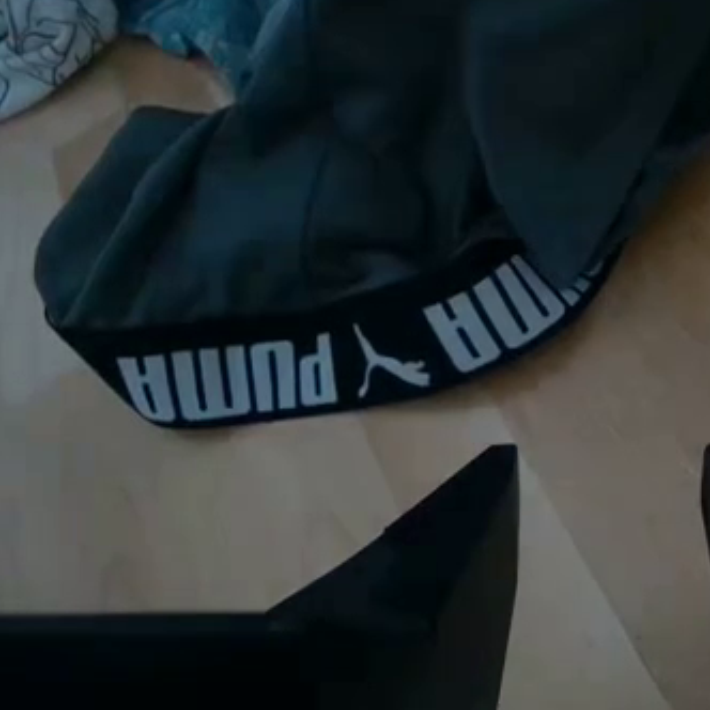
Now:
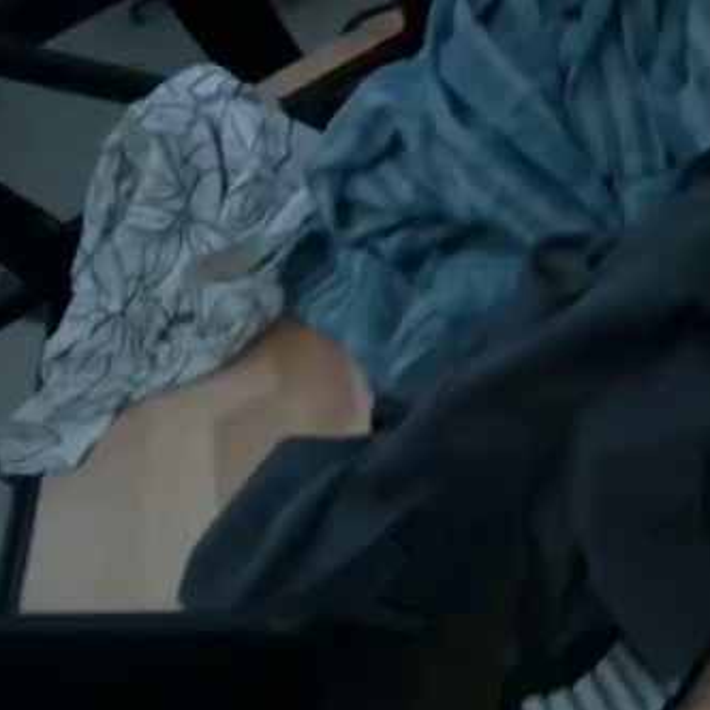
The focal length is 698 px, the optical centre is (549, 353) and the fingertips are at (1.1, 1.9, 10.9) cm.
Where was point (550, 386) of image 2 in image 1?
out of view
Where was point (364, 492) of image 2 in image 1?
[234, 148]
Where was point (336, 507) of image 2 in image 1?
[205, 173]
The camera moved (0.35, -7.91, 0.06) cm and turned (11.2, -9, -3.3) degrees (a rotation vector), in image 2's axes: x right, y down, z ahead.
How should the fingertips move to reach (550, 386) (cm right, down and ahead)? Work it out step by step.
Same point in image 1: out of view, so can't triangulate
Estimated depth ≈ 23.2 cm
Right of the camera = (x − centre x) × depth ÷ focal length = (550 − 549) × 23.2 ÷ 698 = 0.0 cm
Down from the camera = (y − centre y) × depth ÷ focal length = (386 − 353) × 23.2 ÷ 698 = 1.1 cm
From the fingertips = (right, down, depth) − fingertips = (0.0, 1.1, 23.2) − (1.1, 1.9, 10.9) = (-1.1, -0.8, 12.3) cm
Between the fingers? no
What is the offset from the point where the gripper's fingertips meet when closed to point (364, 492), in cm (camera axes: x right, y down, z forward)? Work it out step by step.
Same point in image 1: (234, 148)
Lens distortion: small
With the camera's turn undone = (234, 148) rotated by (-11.2, 9, 3.3) degrees = (375, 284)
Disparity in y = 284 − 492 = -208 px
Pixels from centre = 284 − 353 = -69 px
Depth = (focal length × move down − pixels from centre × move ahead) ÷ disparity = (698 × (-7.91) − (-69) × 0.06) ÷ (-208) = (-5521.18 − (-4.14)) ÷ (-208) = -5517.04 ÷ (-208) = 26.5 cm
Right of the camera = (x − centre x) × depth ÷ focal length = (364 − 549) × 26.5 ÷ 698 = -7.0 cm
Down from the camera = (y − centre y) × depth ÷ focal length = (492 − 353) × 26.5 ÷ 698 = 5.3 cm
From the fingertips = (right, down, depth) − fingertips = (-7.0, 5.3, 26.5) − (1.1, 1.9, 10.9) = (-8.1, 3.4, 15.6) cm
Between the fingers? no
